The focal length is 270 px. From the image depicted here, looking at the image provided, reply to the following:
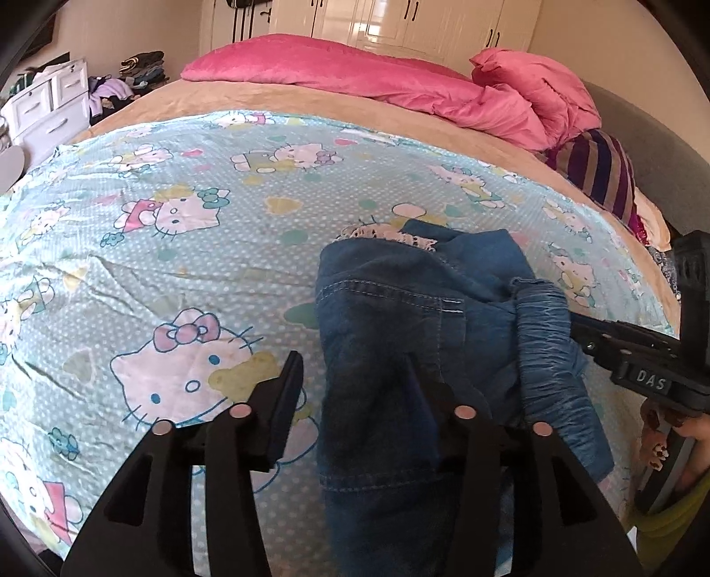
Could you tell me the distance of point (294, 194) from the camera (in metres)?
0.25

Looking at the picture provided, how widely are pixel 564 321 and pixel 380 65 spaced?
0.85m

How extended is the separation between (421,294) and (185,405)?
13.9cm

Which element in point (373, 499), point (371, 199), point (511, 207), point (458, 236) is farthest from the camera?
point (511, 207)

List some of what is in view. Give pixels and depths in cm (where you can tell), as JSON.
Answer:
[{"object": "yellow-green sleeve", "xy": [668, 513]}, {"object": "pink duvet", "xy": [355, 75], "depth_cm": 60.1}, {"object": "cartoon-cat bedsheet", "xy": [178, 266], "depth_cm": 17.1}, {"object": "striped pillow", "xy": [599, 173]}]

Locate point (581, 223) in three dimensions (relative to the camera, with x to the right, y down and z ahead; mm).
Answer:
(429, -129, 366)

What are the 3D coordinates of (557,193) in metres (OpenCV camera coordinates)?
(0.430, -0.206, 0.425)

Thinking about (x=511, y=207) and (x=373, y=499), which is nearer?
(x=373, y=499)

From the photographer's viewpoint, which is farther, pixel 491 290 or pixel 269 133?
pixel 269 133

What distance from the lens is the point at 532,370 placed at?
0.10 meters

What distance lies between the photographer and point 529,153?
0.67 m

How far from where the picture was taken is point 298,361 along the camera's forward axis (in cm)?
10.7

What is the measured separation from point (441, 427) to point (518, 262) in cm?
17.6

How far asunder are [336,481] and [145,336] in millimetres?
140

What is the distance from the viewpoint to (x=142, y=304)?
14.6 centimetres

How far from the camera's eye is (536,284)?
0.436 ft

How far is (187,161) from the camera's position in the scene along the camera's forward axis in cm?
26.6

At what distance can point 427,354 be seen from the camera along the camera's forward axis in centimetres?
11.9
